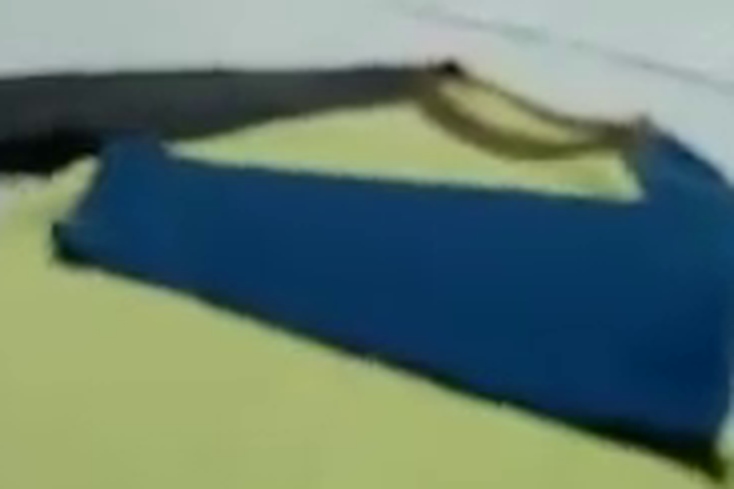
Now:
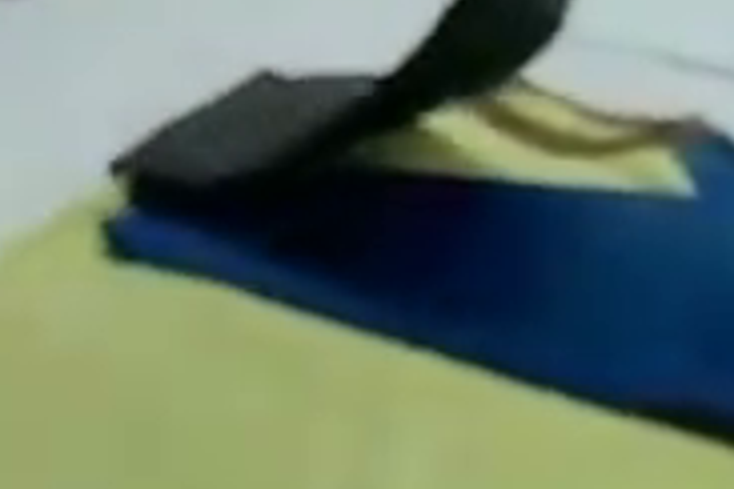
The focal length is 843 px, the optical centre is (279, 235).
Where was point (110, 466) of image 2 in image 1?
[63, 476]
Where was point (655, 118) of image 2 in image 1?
[607, 120]
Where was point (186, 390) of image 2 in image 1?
[136, 399]
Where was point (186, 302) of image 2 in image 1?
[136, 307]
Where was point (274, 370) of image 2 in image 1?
[223, 379]
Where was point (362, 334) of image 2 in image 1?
[310, 342]
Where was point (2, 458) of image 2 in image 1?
out of view
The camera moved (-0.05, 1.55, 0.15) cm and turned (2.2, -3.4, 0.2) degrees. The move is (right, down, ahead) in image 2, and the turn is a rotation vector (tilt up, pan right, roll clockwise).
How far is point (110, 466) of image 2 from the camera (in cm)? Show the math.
Match in image 1: (63, 476)
Lens distortion: too large to triangulate
Depth: about 27.9 cm
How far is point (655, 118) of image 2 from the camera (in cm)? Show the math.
Match in image 1: (607, 120)
Lens distortion: too large to triangulate
Depth: about 41.4 cm
